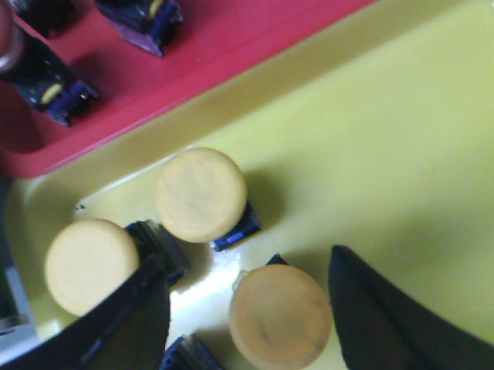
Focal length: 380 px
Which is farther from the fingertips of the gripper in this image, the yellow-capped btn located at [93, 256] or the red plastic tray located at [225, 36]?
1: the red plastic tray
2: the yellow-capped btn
1
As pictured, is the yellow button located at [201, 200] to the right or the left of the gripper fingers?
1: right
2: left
2
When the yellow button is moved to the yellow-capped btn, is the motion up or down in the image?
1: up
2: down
2
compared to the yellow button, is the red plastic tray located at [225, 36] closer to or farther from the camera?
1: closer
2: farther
2
